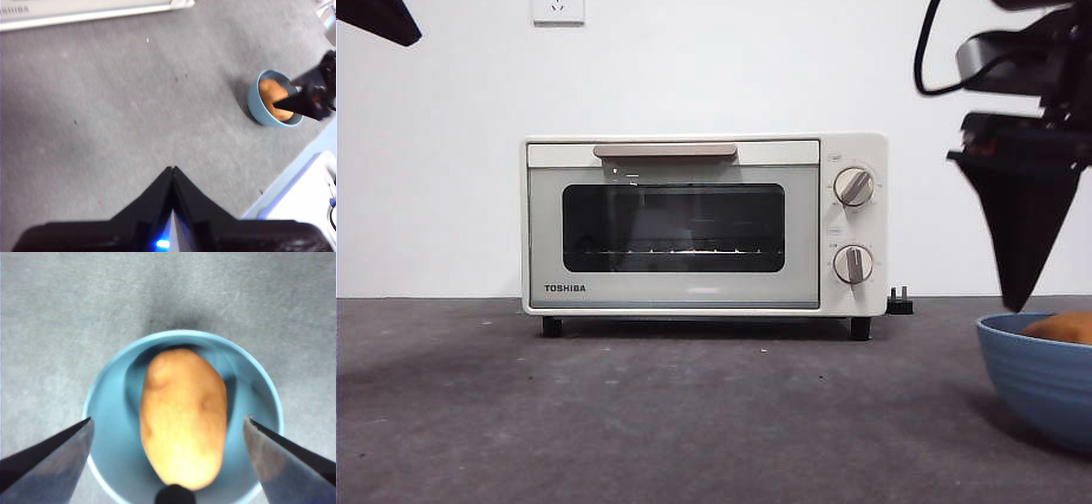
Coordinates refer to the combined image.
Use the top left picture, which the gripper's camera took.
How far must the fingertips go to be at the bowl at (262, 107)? 0.349 m
